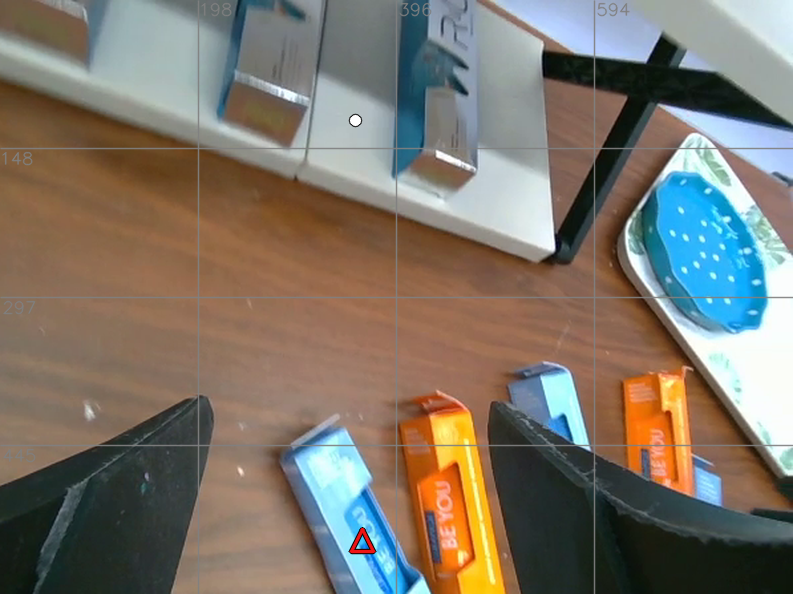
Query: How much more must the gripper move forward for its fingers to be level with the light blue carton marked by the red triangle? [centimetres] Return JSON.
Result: {"answer_cm": 2.5}
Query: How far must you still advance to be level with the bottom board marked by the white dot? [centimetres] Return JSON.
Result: {"answer_cm": 28.3}
